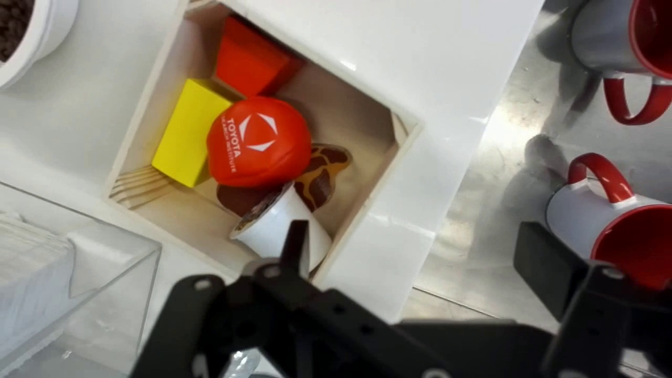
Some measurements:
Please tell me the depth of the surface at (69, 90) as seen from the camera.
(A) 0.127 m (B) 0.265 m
B

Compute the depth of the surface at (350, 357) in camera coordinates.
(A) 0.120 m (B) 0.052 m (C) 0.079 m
C

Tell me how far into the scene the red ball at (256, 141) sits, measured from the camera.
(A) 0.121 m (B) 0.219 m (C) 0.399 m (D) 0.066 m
B

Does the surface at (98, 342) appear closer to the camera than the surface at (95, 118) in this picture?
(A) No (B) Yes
A

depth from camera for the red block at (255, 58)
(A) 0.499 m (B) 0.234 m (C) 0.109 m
B

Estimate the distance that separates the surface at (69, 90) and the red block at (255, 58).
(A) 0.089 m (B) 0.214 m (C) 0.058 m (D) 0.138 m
D

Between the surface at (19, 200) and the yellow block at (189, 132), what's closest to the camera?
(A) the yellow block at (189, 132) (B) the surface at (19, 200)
A

